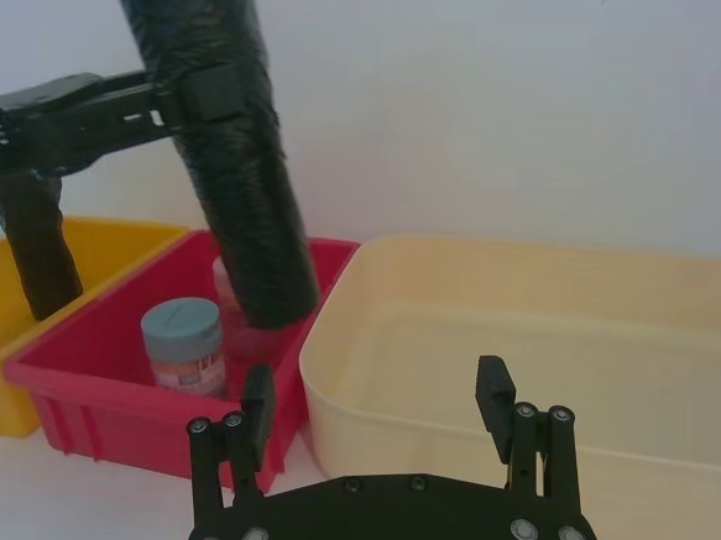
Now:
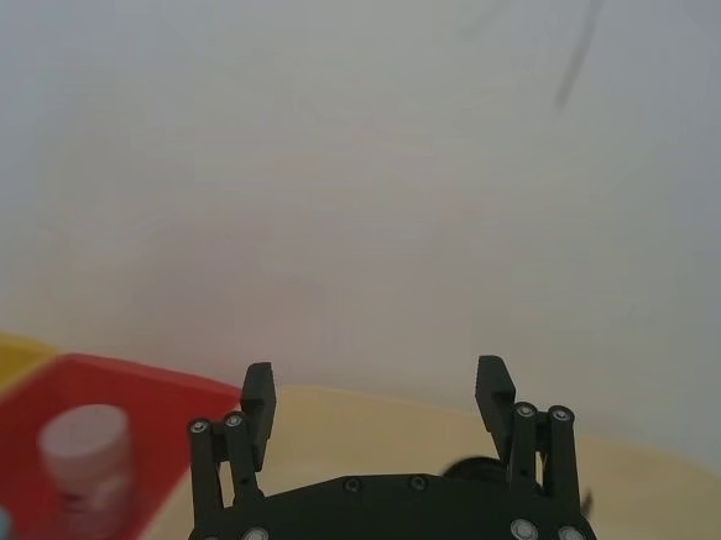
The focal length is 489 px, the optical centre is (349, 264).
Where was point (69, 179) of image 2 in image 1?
hidden
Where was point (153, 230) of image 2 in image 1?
[313, 121]
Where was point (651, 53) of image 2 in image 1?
out of view
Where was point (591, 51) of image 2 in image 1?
out of view
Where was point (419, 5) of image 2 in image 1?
out of view
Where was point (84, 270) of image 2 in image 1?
hidden
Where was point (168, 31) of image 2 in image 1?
out of view
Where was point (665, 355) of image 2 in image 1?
out of view
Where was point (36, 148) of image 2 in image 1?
hidden
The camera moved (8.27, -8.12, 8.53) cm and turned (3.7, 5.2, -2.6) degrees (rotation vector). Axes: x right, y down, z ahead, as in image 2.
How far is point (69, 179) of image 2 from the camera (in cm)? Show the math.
Match in image 1: hidden, so can't triangulate
Depth by eye ≈ 37.7 cm
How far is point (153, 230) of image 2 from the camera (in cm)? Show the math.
Match in image 1: (313, 121)
Lens distortion: small
Without the rotation = (313, 121) rotated by (-3.7, -5.2, 2.6) degrees = (275, 151)
Shift in x = 275 − 153 = 122 px
Pixels from centre = 275 − 349 = -74 px
Depth = (focal length × move right − pixels from centre × move ahead) / shift = (489 × 8.27 − (-74) × 8.53) / 122 = (4044.03 − (-631.22)) / 122 = 4675.25 / 122 = 38.3 cm
